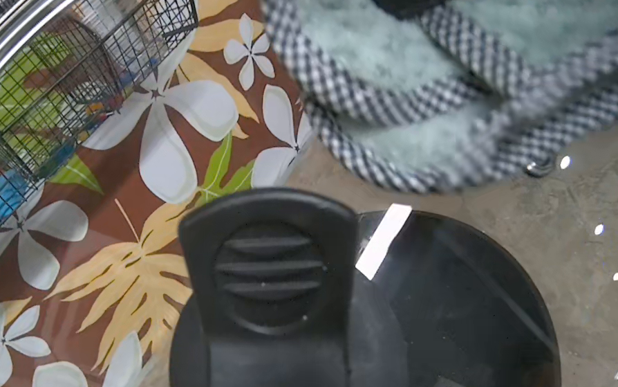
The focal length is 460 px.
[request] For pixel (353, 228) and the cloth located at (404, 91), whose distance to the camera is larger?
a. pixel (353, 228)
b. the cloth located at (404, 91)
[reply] b. the cloth located at (404, 91)
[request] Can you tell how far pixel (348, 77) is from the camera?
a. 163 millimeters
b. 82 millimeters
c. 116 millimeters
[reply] c. 116 millimeters
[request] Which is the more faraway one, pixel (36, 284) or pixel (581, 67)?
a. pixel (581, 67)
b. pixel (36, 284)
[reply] b. pixel (36, 284)
